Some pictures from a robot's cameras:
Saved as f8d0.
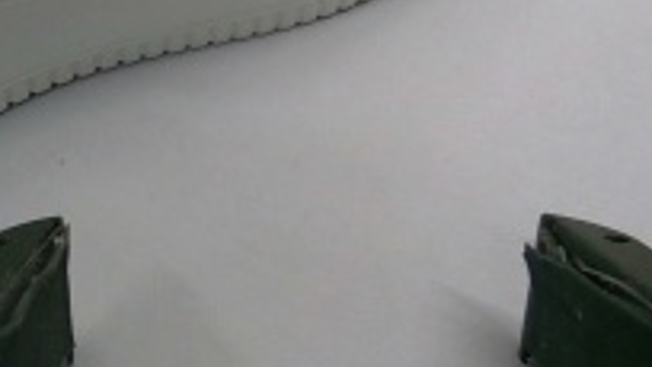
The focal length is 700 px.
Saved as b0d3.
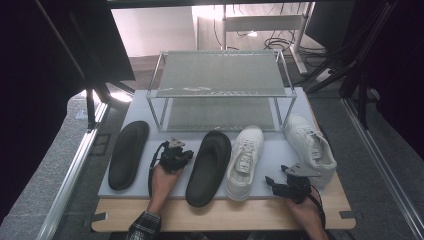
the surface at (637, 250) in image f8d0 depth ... 87 millimetres
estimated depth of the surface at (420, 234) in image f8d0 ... 124 millimetres
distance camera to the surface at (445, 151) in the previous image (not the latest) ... 138 millimetres
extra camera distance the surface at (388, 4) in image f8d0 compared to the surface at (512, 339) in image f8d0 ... 57 millimetres
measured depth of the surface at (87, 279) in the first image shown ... 111 millimetres
